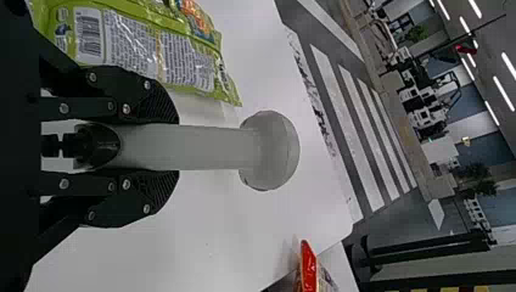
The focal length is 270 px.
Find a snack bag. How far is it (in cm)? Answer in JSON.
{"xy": [147, 37], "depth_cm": 26.8}
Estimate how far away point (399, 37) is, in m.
13.06
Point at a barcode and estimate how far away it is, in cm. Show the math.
Position in the image: (88, 23)
Endpoints: (87, 16), (90, 54)
Span in the image = sqrt((90 - 87)**2 + (54 - 16)**2) = 38 px
True span ~ 3.3 cm
Distance = focal length * true span / span in the image = 270 * 3.3 / 38 = 23.4 cm
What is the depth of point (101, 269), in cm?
20.6
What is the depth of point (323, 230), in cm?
47.9
